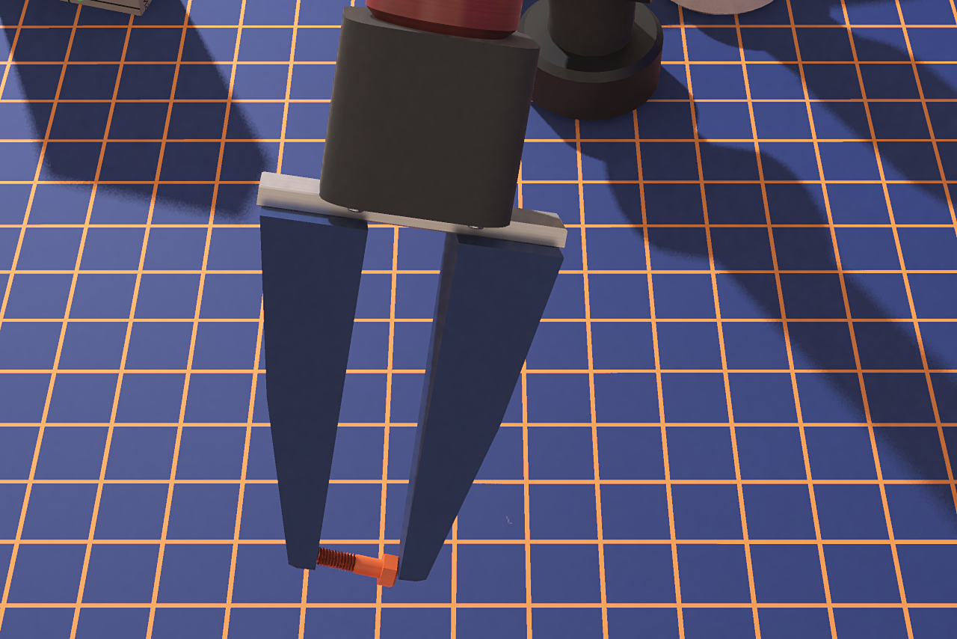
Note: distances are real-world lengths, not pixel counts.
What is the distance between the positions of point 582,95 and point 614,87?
18mm

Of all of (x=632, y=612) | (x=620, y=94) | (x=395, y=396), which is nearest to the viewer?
(x=632, y=612)

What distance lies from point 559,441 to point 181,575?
18.4 centimetres

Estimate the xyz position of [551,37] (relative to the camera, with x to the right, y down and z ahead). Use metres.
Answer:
(0.040, -0.156, 0.903)

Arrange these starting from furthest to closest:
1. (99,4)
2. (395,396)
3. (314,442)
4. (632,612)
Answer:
(99,4)
(395,396)
(632,612)
(314,442)

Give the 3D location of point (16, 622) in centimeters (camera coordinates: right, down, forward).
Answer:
(-20.0, 13.1, 70.5)

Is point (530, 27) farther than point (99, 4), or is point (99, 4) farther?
point (99, 4)

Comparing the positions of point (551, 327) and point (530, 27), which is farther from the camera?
point (530, 27)

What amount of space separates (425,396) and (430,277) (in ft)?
1.13

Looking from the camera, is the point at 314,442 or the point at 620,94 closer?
the point at 314,442

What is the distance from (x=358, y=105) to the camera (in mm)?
444

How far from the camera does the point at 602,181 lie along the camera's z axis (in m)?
0.88

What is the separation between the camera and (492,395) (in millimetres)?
480

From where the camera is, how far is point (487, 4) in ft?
1.45

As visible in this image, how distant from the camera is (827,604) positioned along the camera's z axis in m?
0.71

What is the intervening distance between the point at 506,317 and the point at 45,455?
1.201ft

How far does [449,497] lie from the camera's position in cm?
49.2

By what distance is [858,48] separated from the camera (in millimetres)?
952

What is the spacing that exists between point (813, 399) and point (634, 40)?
238 mm

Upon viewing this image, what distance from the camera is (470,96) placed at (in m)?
0.45

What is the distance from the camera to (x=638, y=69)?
891 mm

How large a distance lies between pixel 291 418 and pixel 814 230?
44.9 cm

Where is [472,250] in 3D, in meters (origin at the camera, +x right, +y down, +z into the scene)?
(-0.002, -0.019, 0.460)
